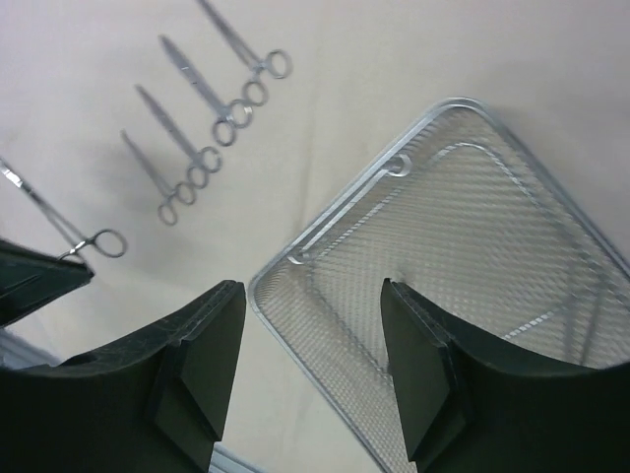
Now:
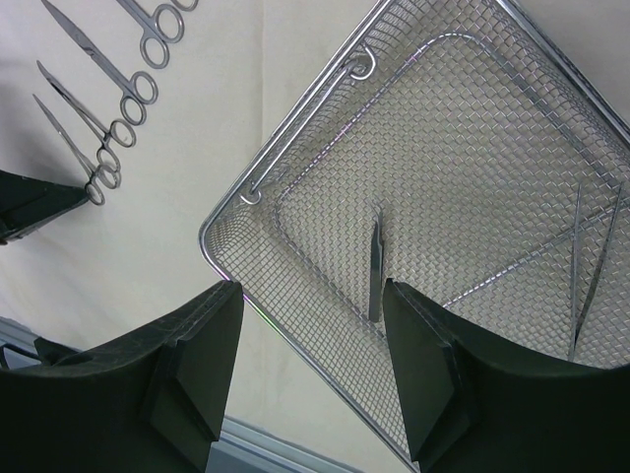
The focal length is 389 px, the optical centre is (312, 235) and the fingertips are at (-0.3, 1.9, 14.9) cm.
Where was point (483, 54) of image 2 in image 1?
[490, 160]
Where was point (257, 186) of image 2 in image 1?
[304, 250]
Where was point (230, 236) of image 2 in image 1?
[271, 288]
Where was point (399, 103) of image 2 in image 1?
[422, 191]
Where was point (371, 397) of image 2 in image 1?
[385, 445]
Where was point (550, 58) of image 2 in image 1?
[542, 171]
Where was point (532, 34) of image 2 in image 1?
[526, 153]
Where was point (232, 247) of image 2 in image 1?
[272, 299]
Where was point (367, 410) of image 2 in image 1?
[382, 457]
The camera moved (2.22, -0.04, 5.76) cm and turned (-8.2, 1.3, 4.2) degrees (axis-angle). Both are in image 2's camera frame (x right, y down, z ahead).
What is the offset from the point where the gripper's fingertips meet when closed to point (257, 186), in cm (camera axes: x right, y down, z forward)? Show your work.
In image 1: (304, 250)
Lens distortion: small
Without the rotation = (304, 250) rotated by (8.2, -1.3, -4.2) degrees = (294, 195)
Shift in x = 294 − 257 = 37 px
Pixels from centre = 294 − 312 = -18 px
Depth = (focal length × move right − pixels from centre × move ahead) ÷ shift = (389 × 2.22 − (-18) × 5.76) ÷ 37 = (863.58 − (-103.68)) ÷ 37 = 967.26 ÷ 37 = 26.1 cm
Right of the camera = (x − centre x) × depth ÷ focal length = (257 − 312) × 26.1 ÷ 389 = -3.7 cm
Down from the camera = (y − centre y) × depth ÷ focal length = (186 − 235) × 26.1 ÷ 389 = -3.3 cm
Offset = (right, down, depth) − fingertips = (-3.7, -3.3, 26.1) − (-0.3, 1.9, 14.9) = (-3.4, -5.2, 11.2) cm
Between the fingers? no
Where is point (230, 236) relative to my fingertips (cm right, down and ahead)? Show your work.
In image 1: (271, 288)
Lens distortion: small
Without the rotation = (271, 288) rotated by (8.2, -1.3, -4.2) degrees = (264, 235)
Shift in x = 264 − 230 = 34 px
Pixels from centre = 264 − 312 = -48 px
Depth = (focal length × move right − pixels from centre × move ahead) ÷ shift = (389 × 2.22 − (-48) × 5.76) ÷ 34 = (863.58 − (-276.48)) ÷ 34 = 1140.06 ÷ 34 = 33.5 cm
Right of the camera = (x − centre x) × depth ÷ focal length = (230 − 312) × 33.5 ÷ 389 = -7.1 cm
Down from the camera = (y − centre y) × depth ÷ focal length = (236 − 235) × 33.5 ÷ 389 = 0.1 cm
Offset = (right, down, depth) − fingertips = (-7.1, 0.1, 33.5) − (-0.3, 1.9, 14.9) = (-6.8, -1.8, 18.6) cm
Between the fingers? no
